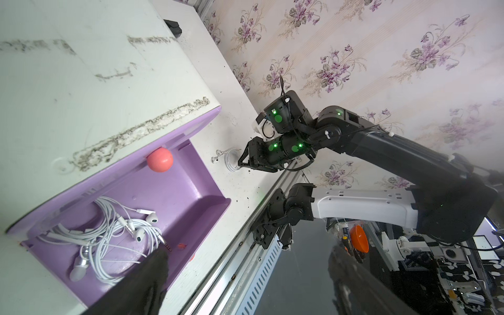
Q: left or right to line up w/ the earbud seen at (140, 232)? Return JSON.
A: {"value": "left"}
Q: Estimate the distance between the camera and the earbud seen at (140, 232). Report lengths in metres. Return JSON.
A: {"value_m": 0.232}
